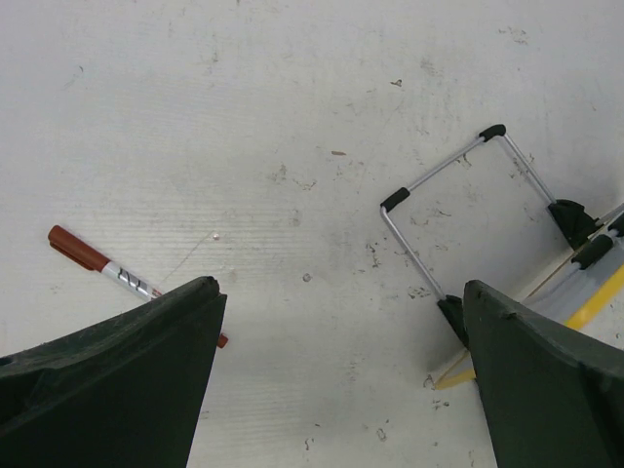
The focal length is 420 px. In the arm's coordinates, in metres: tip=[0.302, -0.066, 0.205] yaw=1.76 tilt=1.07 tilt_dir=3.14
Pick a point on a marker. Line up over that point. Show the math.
Marker: at (65, 243)
Where the gripper would land: (267, 295)
Error right in the image ≈ -0.139 m
Error up in the image ≈ 0.033 m
Image right, in the arm's axes = (cos(yaw), sin(yaw)) = (cos(1.76), sin(1.76)) = (-0.188, 0.982)
Image up, in the arm's axes = (-sin(yaw), cos(yaw)) = (-0.982, -0.188)
Move = error right * image right + error up * image up = -0.139 * (-0.188, 0.982) + 0.033 * (-0.982, -0.188) = (-0.006, -0.143) m
New position = tip + move = (0.302, -0.066) + (-0.006, -0.143) = (0.296, -0.209) m
Distance to move = sqrt((-0.006)^2 + (-0.143)^2) = 0.143 m
Lined up before moving (within 0.02 m)? 0.143 >= 0.02, so no
